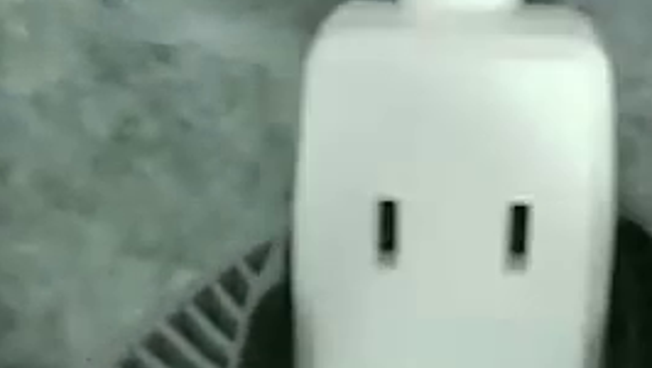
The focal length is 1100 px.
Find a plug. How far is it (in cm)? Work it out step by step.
Pixel: (452, 199)
Edges: (296, 221), (612, 230)
Apparent size = √((612 − 296)² + (230 − 221)²) = 316 px
Physical size ≈ 2.9 cm
Depth = focal length × physical size ÷ apparent size = 1100 × 2.9 ÷ 316 = 10.1 cm
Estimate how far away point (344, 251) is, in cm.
10.2
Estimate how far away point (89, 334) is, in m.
0.127
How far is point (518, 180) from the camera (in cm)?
9.9
